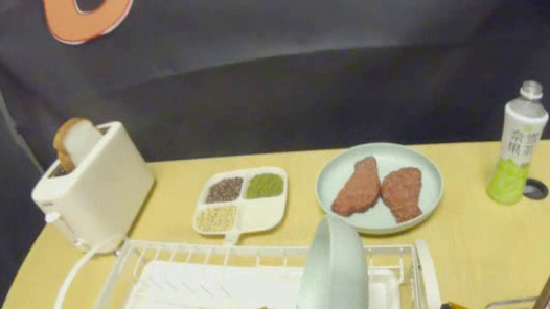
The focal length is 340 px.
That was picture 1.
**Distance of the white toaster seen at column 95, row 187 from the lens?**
around 49.1 cm

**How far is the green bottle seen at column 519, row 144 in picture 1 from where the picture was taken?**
around 36.0 cm

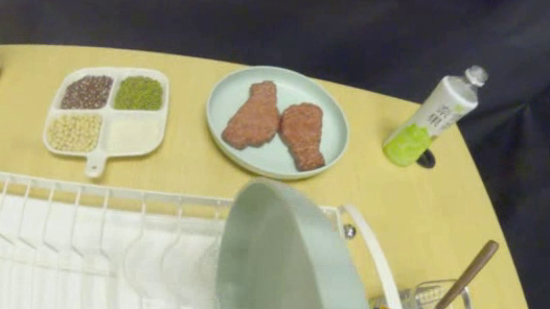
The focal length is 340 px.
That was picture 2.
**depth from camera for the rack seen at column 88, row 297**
around 27.1 cm

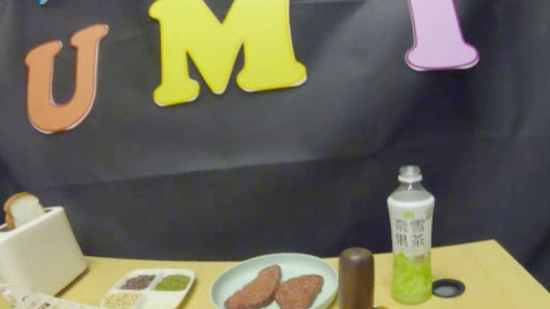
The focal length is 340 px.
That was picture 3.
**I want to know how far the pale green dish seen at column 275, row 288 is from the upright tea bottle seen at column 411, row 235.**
around 23.9 cm

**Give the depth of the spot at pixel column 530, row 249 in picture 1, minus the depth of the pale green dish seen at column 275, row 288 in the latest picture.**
-15.1 cm

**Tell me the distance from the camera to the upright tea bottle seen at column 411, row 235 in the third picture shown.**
around 37.4 cm

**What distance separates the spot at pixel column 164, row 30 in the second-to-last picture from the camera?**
around 56.2 cm

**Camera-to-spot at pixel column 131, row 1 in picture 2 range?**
around 49.3 cm

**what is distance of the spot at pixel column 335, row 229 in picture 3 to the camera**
around 68.9 cm

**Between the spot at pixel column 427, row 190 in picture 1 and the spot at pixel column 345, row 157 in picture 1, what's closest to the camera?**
the spot at pixel column 427, row 190 in picture 1

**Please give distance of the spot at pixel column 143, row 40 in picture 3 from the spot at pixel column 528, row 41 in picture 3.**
around 89.2 cm

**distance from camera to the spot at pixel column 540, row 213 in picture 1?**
around 38.0 cm

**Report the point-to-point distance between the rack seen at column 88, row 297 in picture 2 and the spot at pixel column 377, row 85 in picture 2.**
around 72.0 cm

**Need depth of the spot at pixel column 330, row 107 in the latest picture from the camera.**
around 66.7 cm

